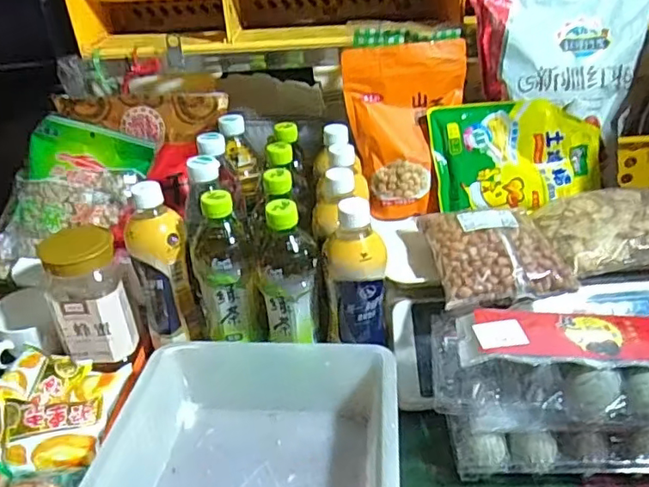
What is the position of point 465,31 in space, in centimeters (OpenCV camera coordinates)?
(18.9, -28.3, 73.6)

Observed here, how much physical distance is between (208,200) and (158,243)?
0.255 feet

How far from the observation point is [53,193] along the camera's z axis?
2.471 feet

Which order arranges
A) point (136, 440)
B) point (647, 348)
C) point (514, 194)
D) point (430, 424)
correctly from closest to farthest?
point (647, 348) < point (136, 440) < point (430, 424) < point (514, 194)

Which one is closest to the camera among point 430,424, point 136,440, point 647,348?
point 647,348

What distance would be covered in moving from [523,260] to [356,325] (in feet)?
0.59

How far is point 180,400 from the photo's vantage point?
58.6 centimetres

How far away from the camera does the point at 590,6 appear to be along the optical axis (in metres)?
0.71

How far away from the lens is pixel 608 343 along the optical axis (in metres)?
0.45

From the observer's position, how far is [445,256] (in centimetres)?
57.2

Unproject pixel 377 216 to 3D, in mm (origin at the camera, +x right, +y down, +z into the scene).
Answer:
(69, -35, 710)

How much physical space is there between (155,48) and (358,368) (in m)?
0.52

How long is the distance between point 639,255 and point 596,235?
0.05 metres

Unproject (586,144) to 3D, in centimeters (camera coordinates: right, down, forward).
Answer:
(33.5, -12.7, 69.7)

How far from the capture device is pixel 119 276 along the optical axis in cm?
62.6

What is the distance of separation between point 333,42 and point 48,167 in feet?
1.40

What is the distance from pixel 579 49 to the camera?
697 mm

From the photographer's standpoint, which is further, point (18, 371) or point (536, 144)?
point (536, 144)

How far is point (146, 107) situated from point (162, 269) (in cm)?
27.6

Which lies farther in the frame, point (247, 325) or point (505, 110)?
point (505, 110)

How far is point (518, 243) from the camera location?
1.865ft

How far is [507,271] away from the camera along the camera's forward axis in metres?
0.54

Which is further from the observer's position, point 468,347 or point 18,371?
point 18,371
